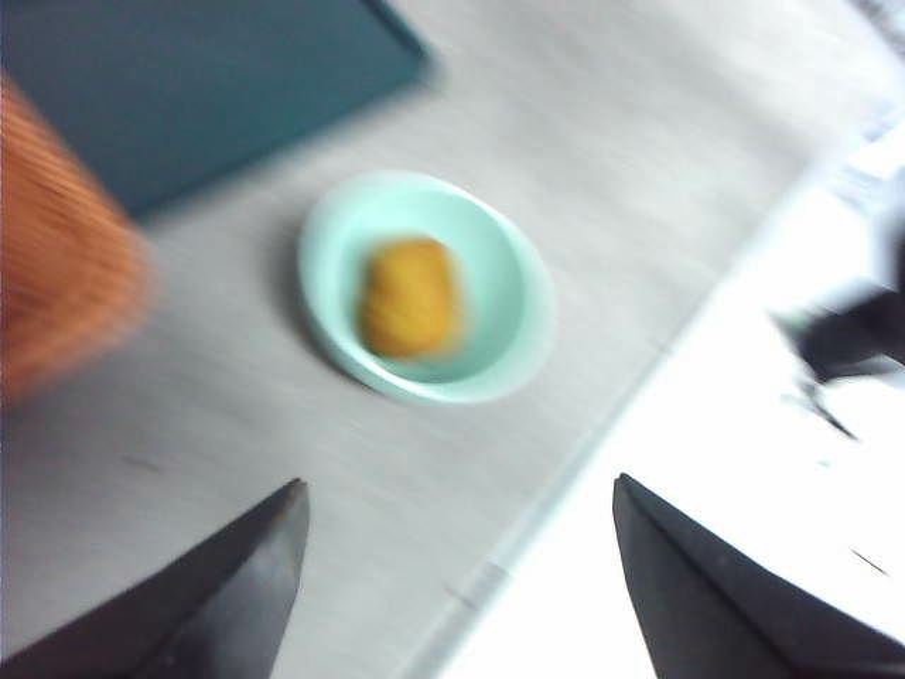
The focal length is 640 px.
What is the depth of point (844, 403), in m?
0.496
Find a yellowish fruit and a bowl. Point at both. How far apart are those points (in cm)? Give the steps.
Yellowish fruit: pixel (412, 296), depth: about 31.7 cm
Bowl: pixel (530, 303), depth: about 34.1 cm
Offset across the image: about 6.1 cm
Depth offset = 34.1 - 31.7 = 2.4 cm
Straight-line distance = sqrt(offset across the image^2 + depth offset^2) = sqrt(6.1^2 + 2.4^2) = 6.6 cm
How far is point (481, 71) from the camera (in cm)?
47.4
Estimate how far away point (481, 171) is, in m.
0.434
